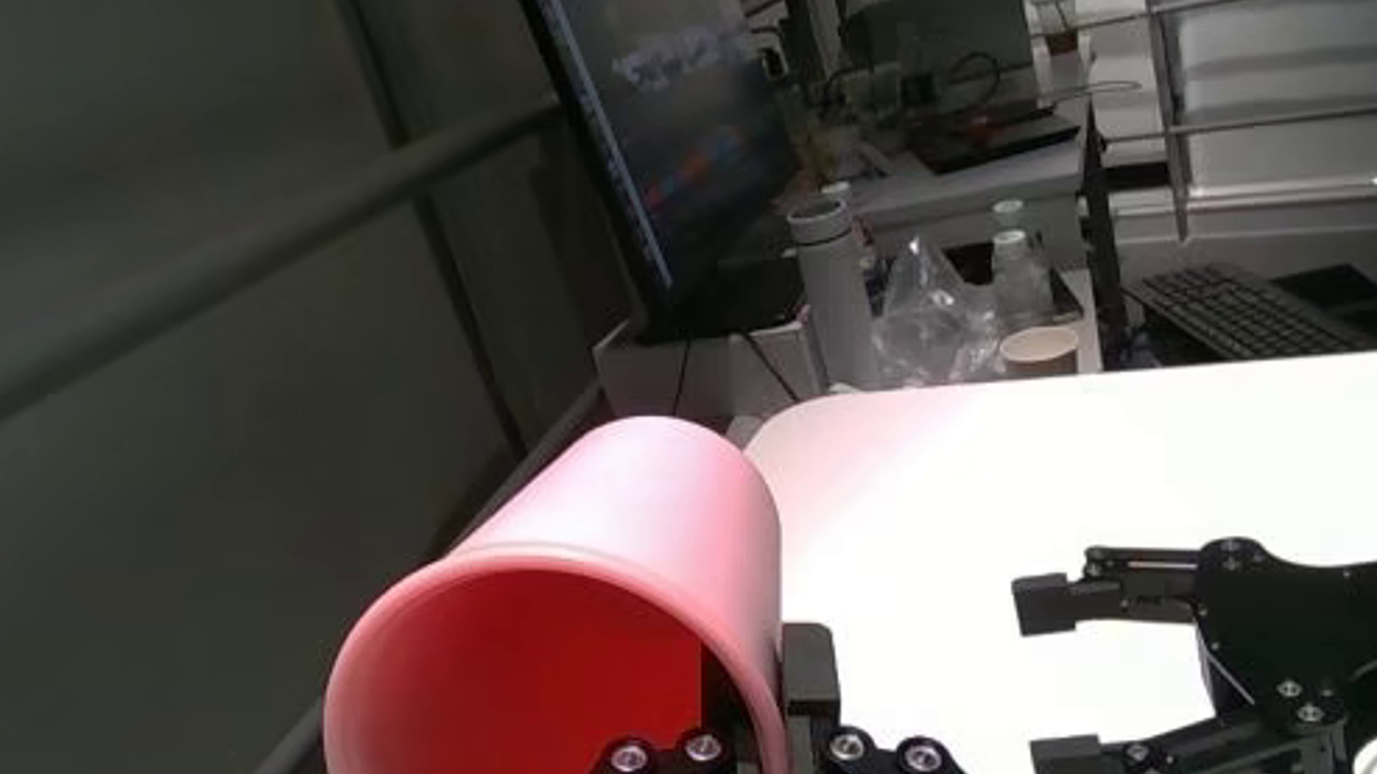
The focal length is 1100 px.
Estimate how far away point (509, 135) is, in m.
1.221
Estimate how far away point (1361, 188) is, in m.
2.883
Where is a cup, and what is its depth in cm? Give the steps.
Position in the image: (1043, 350)
Opposite edges: (1001, 352), (1076, 352)
Span in pixels = 1076 − 1001 = 75 px
True span ≈ 7.0 cm
Depth = focal length × true span / span in pixels = 1100 × 7.0 / 75 = 102.7 cm
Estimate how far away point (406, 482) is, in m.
1.278
